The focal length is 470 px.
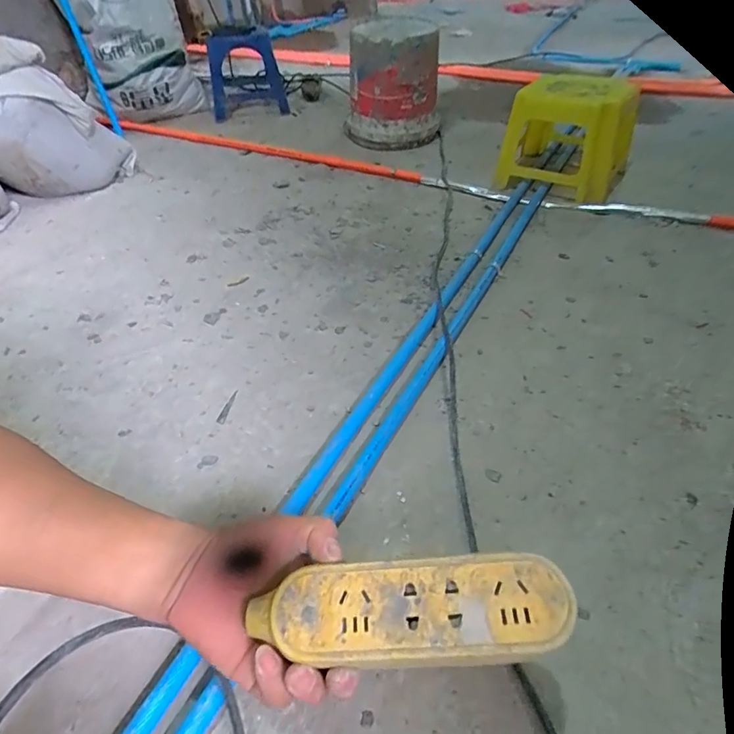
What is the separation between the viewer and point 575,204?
42.14 inches

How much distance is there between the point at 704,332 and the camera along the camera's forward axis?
2.457ft

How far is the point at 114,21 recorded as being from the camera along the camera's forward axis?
1278 millimetres

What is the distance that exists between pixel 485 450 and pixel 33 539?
0.475 meters

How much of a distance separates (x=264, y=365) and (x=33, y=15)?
1.402m

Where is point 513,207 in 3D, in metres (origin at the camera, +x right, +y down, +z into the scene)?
(0.340, -0.369, 1.078)

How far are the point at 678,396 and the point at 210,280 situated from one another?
80.6 centimetres

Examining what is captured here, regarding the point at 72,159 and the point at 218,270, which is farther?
the point at 72,159

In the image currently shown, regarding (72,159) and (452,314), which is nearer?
(452,314)

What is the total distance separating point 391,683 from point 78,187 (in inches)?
49.72

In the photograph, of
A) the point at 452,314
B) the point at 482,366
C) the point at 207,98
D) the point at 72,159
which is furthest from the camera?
the point at 207,98

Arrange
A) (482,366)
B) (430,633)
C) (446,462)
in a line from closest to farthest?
1. (430,633)
2. (446,462)
3. (482,366)

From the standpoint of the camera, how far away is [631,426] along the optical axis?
2.010 feet

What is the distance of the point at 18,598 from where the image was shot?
0.485m

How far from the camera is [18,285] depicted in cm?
89.7

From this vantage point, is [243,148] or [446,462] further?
[243,148]

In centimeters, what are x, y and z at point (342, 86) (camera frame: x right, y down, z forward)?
(-7.9, -92.0, 152.9)

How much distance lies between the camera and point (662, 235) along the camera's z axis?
0.942 metres

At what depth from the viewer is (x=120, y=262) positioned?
953 mm

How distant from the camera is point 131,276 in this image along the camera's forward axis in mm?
916

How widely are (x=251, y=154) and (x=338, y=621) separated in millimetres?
1321

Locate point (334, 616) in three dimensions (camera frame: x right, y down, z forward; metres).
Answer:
(-0.019, 0.146, 0.272)

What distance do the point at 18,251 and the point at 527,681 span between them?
1159 mm
